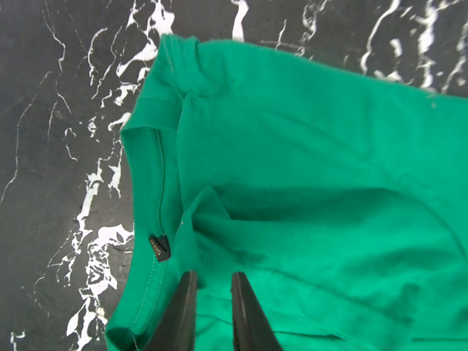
The remaining forward travel before the fingers are even with the collar at (148, 188) is 6 centimetres.
The end effector points straight at the collar at (148, 188) after shifting 5 centimetres to the left and 1 centimetre up.
